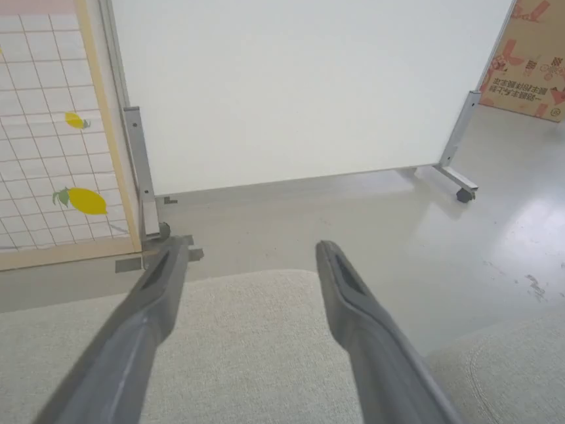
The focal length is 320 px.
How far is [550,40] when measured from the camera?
177.6 centimetres

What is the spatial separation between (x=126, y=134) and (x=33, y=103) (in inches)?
10.55

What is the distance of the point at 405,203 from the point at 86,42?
3.538 ft

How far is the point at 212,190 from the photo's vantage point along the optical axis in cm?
109.0

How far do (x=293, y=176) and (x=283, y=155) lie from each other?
9.9cm

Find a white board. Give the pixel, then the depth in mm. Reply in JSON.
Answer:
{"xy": [294, 80], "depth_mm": 958}

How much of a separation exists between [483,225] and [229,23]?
101.6cm

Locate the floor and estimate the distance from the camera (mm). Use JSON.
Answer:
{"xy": [411, 225], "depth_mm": 1126}

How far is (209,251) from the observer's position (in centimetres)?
94.4

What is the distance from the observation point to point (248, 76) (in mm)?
904

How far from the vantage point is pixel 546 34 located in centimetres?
176.9

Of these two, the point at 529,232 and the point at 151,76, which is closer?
the point at 151,76

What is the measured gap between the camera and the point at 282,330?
1.254ft

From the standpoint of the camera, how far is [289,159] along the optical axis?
1.120 m

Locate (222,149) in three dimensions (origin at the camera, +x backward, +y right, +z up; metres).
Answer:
(-1.009, -0.190, 0.196)

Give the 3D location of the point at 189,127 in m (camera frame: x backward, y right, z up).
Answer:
(-0.929, -0.273, 0.249)

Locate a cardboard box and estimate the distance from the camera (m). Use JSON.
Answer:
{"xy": [548, 54], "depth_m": 1.811}

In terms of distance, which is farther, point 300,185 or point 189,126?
point 300,185

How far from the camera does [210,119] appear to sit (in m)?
0.939

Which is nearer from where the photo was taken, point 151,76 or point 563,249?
point 151,76
